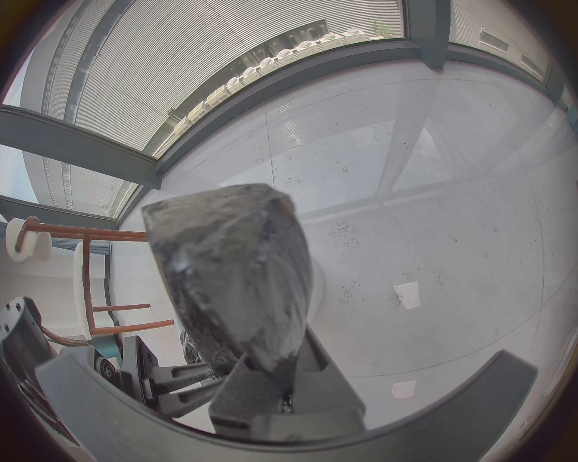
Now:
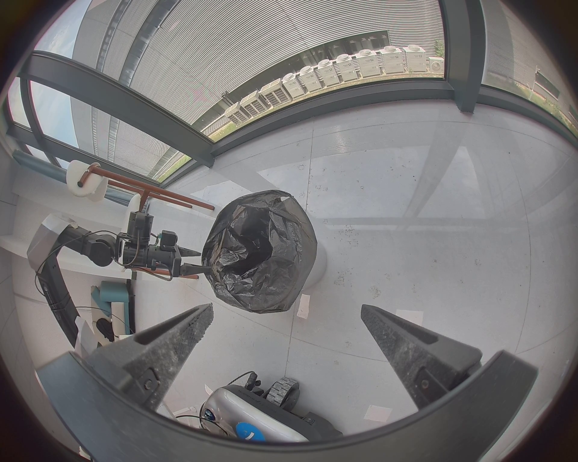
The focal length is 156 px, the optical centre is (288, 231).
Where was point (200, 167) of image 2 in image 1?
[149, 191]
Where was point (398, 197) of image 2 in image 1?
[394, 171]
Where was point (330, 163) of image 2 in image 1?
[296, 148]
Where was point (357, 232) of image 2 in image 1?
[355, 228]
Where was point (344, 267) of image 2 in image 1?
[349, 278]
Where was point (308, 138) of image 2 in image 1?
[262, 125]
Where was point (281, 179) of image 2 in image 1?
[239, 181]
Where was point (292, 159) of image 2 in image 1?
[247, 155]
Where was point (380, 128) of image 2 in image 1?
[349, 96]
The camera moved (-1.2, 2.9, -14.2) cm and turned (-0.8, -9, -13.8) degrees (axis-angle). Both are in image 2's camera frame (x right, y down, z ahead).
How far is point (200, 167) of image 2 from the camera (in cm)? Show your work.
In image 1: (149, 191)
Lens distortion: too large to triangulate
Estimated depth ≈ 114.4 cm
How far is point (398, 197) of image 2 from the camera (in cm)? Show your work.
In image 1: (394, 171)
Lens distortion: too large to triangulate
Estimated depth ≈ 39.8 cm
